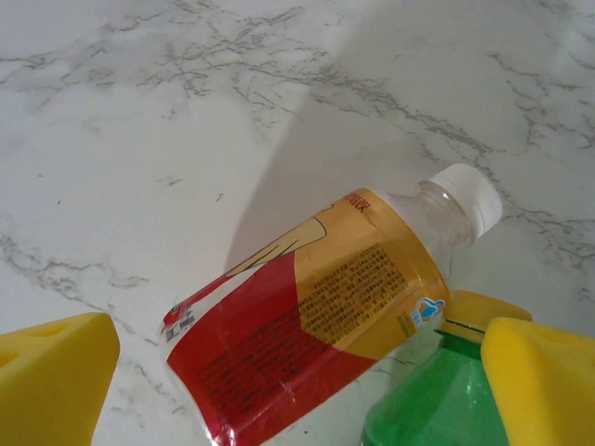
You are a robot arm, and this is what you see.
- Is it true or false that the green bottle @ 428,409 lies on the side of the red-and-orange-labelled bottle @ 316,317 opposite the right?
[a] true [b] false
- [b]
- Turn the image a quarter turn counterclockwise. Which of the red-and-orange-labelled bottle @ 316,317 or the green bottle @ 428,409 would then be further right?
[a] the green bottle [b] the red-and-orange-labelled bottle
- [a]
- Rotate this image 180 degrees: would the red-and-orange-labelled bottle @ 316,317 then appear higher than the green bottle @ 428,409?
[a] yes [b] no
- [b]
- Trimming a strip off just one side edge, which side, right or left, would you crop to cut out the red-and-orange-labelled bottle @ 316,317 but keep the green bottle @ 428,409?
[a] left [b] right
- [a]
